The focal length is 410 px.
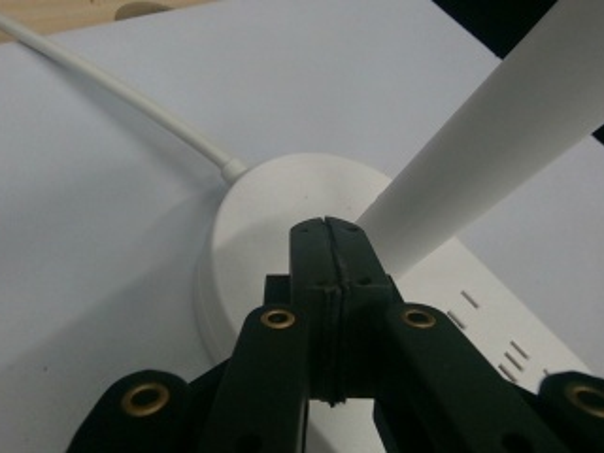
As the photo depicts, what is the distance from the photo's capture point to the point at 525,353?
148mm

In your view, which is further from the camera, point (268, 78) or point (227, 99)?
point (268, 78)

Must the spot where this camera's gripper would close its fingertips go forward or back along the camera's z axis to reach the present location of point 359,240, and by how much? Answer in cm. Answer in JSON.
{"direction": "back", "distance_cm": 1.9}

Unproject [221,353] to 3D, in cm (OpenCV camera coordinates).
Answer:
(-2.5, 3.9, 12.4)

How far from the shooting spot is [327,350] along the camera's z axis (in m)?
0.078

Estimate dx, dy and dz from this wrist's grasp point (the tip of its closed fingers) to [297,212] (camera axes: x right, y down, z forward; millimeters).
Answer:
(-7, -12, 27)

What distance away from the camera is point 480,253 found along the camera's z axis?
0.709 ft

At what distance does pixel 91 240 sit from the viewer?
138mm

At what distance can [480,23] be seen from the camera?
1.339 ft

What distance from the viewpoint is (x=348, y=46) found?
27.4 cm

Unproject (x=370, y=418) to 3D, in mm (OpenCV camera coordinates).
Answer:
(18, 50, 107)

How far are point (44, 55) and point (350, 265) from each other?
17.2cm

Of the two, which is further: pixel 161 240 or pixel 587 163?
pixel 587 163

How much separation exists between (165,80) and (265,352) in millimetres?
170

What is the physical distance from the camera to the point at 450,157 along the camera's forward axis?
9.2 centimetres

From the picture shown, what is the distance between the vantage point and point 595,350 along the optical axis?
20.9 cm

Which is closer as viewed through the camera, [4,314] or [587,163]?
[4,314]

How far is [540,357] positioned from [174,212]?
145 millimetres

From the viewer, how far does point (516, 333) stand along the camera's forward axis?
0.151 meters

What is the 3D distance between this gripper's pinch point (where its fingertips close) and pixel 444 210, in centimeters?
3.4

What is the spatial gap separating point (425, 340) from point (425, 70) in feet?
0.903

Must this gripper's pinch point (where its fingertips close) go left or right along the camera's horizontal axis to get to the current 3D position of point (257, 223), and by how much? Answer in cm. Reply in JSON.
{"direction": "left", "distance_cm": 1.9}

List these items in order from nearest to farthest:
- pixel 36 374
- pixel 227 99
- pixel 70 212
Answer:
pixel 36 374
pixel 70 212
pixel 227 99

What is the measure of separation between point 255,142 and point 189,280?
8.0 centimetres

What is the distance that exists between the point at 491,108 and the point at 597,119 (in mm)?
18

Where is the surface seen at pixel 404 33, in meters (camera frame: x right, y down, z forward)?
(0.078, -0.148, 0.316)

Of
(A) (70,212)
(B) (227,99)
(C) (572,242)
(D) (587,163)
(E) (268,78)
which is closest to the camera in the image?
(A) (70,212)
